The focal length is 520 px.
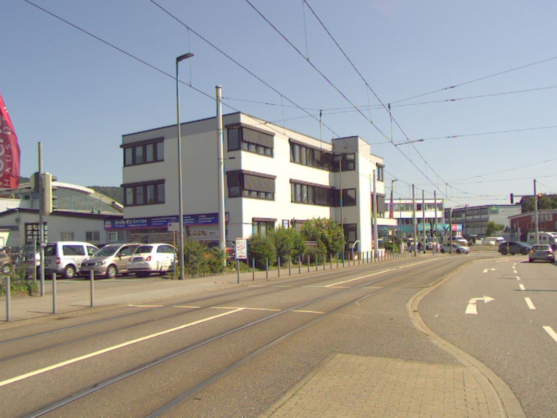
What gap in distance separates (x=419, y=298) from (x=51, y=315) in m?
9.60

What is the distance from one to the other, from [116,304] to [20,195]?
67.7 meters

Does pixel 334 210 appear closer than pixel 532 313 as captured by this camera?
No

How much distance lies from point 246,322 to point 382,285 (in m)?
8.92

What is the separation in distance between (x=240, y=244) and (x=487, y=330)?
1999cm

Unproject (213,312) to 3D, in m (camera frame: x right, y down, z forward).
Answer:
(-1.40, 2.11, 10.81)

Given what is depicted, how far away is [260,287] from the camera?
56.5ft

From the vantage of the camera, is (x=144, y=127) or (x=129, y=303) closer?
(x=129, y=303)

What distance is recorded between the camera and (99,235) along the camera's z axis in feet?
153

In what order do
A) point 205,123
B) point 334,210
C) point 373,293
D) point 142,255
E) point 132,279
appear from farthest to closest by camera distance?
point 334,210, point 205,123, point 142,255, point 132,279, point 373,293

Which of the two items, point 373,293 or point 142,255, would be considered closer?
point 373,293

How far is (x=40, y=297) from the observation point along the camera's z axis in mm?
13294

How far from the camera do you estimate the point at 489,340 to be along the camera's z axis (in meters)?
8.53

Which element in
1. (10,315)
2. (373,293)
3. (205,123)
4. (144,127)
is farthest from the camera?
(144,127)

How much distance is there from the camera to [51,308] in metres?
11.4

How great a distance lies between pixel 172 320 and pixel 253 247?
19756 mm

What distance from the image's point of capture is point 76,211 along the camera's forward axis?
48.0m

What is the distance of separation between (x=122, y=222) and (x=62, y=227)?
28.8 ft

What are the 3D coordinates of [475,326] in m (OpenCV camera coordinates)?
(3.59, 2.09, 9.93)

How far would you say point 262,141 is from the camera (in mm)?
43107

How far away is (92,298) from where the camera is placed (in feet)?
44.1

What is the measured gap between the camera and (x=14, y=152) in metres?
14.6

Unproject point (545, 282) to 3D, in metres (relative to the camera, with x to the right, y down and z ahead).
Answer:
(9.58, 2.60, 19.93)
